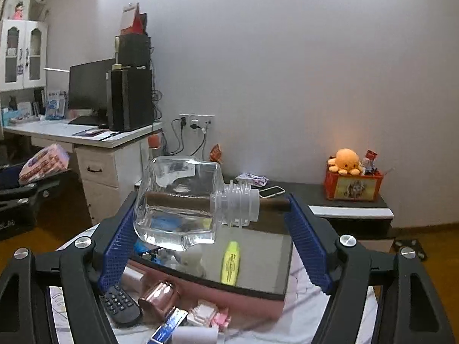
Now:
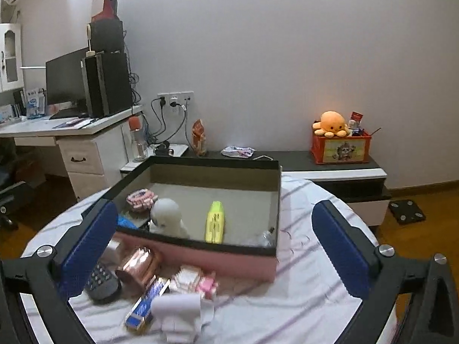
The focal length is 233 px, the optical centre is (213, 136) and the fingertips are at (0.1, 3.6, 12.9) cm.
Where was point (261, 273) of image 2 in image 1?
[268, 312]
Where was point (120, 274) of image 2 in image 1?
[142, 303]
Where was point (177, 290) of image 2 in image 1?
[194, 322]
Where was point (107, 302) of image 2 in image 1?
[129, 326]
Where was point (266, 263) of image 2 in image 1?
[273, 305]
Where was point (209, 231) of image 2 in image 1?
[225, 269]
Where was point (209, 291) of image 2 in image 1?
[222, 325]
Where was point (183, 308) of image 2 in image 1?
[201, 339]
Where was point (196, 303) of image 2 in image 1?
[214, 336]
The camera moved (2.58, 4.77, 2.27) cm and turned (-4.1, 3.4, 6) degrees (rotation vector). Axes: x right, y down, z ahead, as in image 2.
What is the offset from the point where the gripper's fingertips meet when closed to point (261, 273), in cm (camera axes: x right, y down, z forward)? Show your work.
Match in image 1: (268, 312)
Lens distortion: too large to triangulate
Depth by eye ≈ 22.7 cm
Right of the camera ≈ 5.4 cm
Down from the camera ≈ 15.6 cm
From the fingertips = (right, down, depth) − fingertips = (5.4, 15.6, 22.7) − (0.1, 3.6, 12.9) = (5.3, 12.0, 9.8) cm
Between the fingers? no
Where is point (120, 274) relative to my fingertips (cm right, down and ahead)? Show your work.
Match in image 1: (142, 303)
Lens distortion: too large to triangulate
Depth by eye ≈ 22.4 cm
Right of the camera ≈ -11.0 cm
Down from the camera ≈ 16.4 cm
From the fingertips = (right, down, depth) − fingertips = (-11.0, 16.4, 22.4) − (0.1, 3.6, 12.9) = (-11.1, 12.8, 9.5) cm
Between the fingers? no
